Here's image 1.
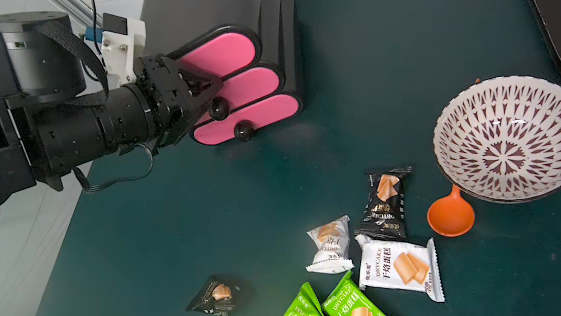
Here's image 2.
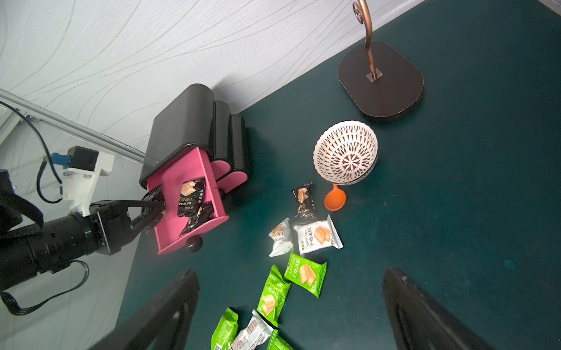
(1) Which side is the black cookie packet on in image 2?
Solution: left
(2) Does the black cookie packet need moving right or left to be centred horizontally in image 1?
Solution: left
